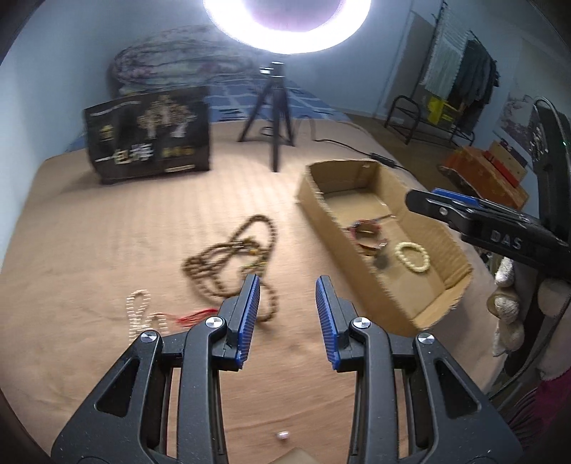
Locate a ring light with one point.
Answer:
(285, 28)

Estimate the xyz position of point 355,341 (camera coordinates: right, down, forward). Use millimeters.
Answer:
(27, 44, 73)

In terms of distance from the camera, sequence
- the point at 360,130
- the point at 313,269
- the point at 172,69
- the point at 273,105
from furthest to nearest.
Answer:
the point at 172,69 > the point at 360,130 > the point at 273,105 > the point at 313,269

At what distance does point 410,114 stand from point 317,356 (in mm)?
2086

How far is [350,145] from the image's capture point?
0.54 metres

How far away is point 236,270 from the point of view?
0.811ft

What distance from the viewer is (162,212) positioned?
28.4 centimetres

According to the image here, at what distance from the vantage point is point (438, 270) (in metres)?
0.28

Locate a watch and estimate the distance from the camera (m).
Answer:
(367,235), 0.308 m

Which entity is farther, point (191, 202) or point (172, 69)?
point (172, 69)

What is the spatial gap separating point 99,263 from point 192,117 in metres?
0.26

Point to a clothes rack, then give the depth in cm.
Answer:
(449, 85), 133.8 cm

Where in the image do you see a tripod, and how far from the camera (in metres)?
(276, 117), 0.360 metres

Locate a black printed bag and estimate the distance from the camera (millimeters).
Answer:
(150, 139), 291 millimeters

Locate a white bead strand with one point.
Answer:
(137, 314)

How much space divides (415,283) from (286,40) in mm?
428

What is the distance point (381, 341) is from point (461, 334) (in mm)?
305

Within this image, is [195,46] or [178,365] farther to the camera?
[195,46]

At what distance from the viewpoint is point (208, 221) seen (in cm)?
29.0

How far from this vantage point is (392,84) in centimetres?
167.4

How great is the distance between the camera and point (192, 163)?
1.115 feet

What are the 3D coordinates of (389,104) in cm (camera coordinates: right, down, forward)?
(106.7, -125.6, 185.4)

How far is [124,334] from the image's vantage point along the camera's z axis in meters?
0.17
